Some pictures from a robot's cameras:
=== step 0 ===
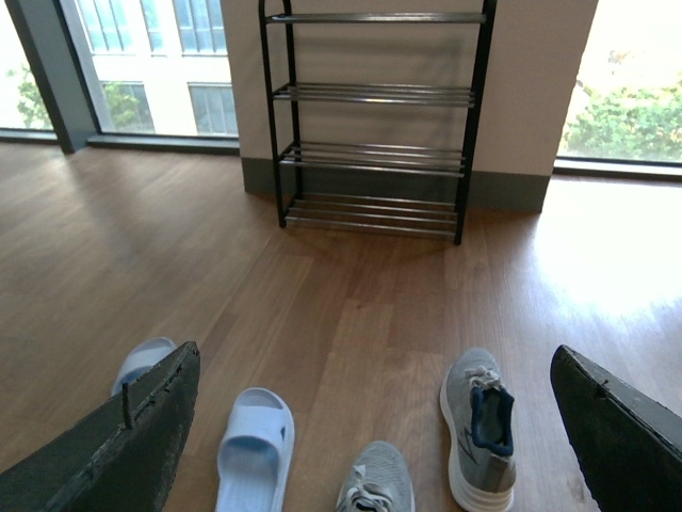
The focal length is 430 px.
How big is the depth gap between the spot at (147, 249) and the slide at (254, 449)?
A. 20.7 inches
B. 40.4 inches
A
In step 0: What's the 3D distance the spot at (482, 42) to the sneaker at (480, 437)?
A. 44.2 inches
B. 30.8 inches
B
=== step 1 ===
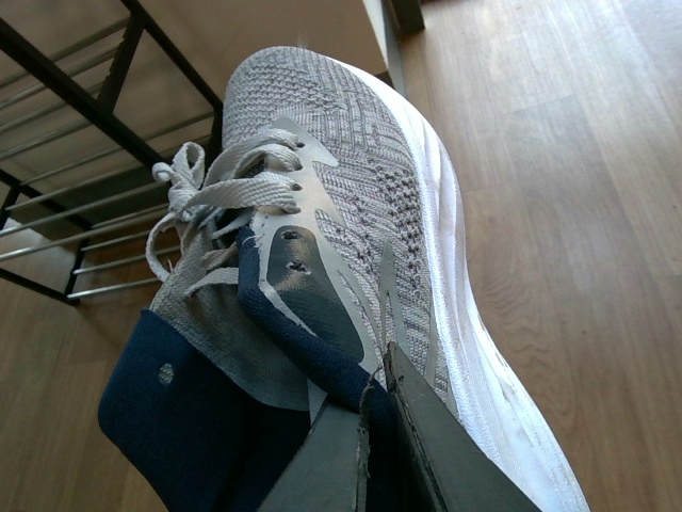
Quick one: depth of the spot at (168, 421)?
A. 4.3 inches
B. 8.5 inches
A
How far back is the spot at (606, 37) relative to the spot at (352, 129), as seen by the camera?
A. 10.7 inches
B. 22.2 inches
B
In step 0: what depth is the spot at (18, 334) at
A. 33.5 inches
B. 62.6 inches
A
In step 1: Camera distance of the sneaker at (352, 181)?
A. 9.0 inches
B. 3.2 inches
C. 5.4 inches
C
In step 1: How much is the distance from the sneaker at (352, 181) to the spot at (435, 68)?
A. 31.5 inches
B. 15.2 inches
A
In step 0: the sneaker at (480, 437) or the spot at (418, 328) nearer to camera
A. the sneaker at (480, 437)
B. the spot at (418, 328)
A
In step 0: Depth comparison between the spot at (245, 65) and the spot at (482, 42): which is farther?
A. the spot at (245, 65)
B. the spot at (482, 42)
A
